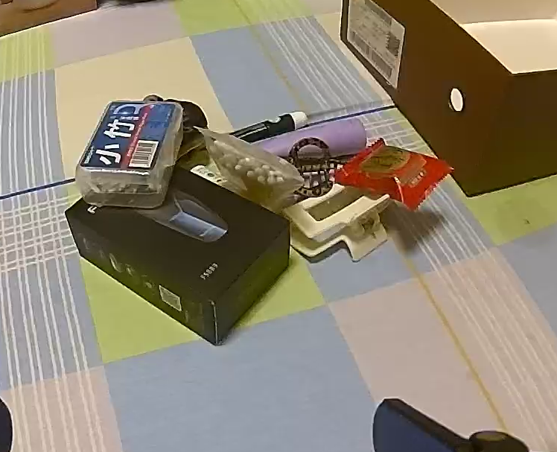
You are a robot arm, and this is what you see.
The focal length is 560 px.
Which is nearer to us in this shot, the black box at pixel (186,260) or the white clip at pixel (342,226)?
The black box

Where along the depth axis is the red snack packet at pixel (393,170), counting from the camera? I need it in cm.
Around 36.0 centimetres

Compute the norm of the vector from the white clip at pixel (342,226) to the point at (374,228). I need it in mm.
Around 28 millimetres

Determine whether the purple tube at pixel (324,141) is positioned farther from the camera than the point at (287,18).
No

